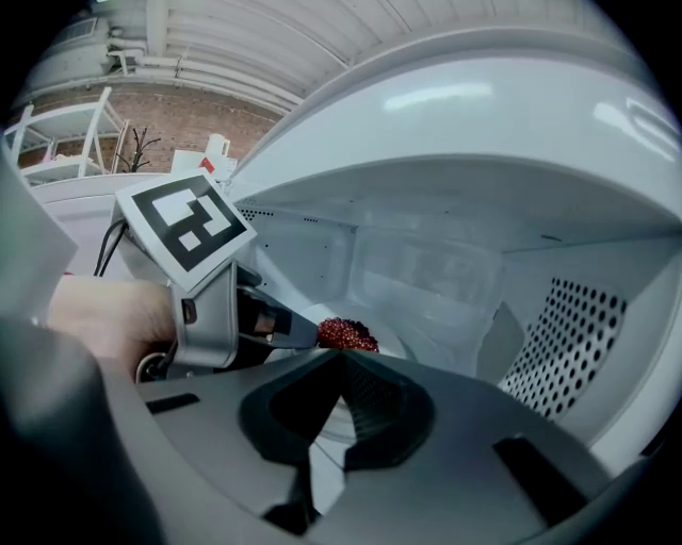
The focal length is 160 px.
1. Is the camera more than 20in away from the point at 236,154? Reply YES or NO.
YES
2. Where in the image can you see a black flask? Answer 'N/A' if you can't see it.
N/A
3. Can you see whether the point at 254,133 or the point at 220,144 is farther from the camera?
point at 254,133
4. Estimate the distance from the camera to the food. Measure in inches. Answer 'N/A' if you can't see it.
7.6
